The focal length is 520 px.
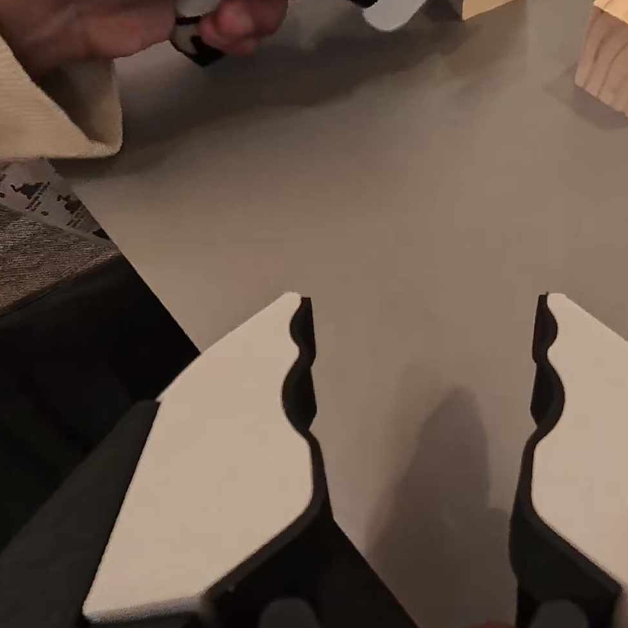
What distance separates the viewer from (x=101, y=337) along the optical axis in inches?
16.89

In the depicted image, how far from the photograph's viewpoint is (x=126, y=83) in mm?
301

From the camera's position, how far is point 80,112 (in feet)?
0.88

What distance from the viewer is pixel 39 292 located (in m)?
0.48

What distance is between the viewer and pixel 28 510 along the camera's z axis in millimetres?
365

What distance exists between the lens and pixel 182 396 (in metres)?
0.10

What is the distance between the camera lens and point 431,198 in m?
0.22

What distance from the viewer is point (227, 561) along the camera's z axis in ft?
0.22

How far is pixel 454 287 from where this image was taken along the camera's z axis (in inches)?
7.82
